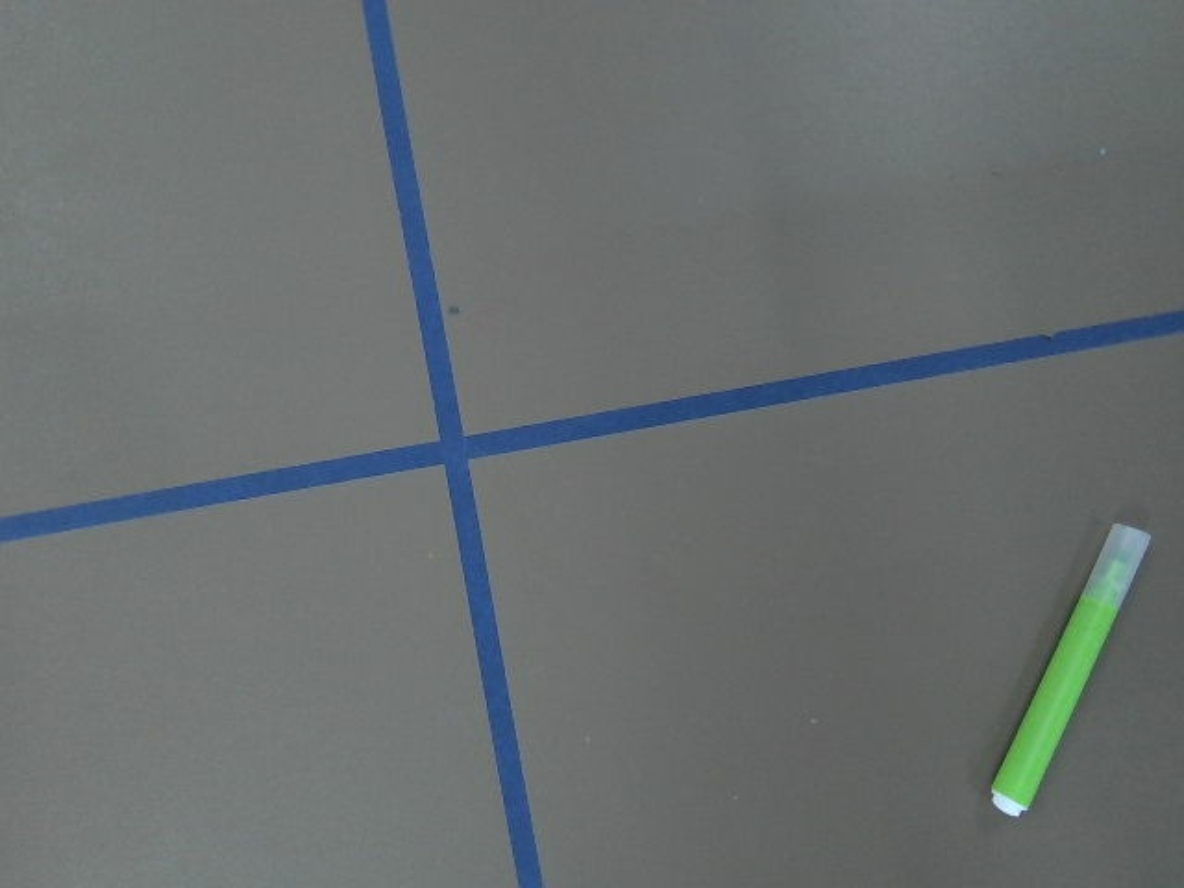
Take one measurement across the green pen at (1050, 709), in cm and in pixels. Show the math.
Physical size ≈ 12.9 cm
Edge pixels: (1003, 812), (1134, 530)
Apparent size = sqrt((1134 - 1003)^2 + (812 - 530)^2) = 311 px
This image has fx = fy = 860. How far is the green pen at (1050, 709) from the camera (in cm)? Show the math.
Distance from the camera = focal length * physical size / apparent size = 860 * 12.9 / 311 = 35.7 cm
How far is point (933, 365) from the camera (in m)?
0.360
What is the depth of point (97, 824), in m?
0.357
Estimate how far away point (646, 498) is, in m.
0.360
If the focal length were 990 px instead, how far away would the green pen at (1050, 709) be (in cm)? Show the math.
Distance from the camera = focal length * physical size / apparent size = 990 * 12.9 / 311 = 41.1 cm
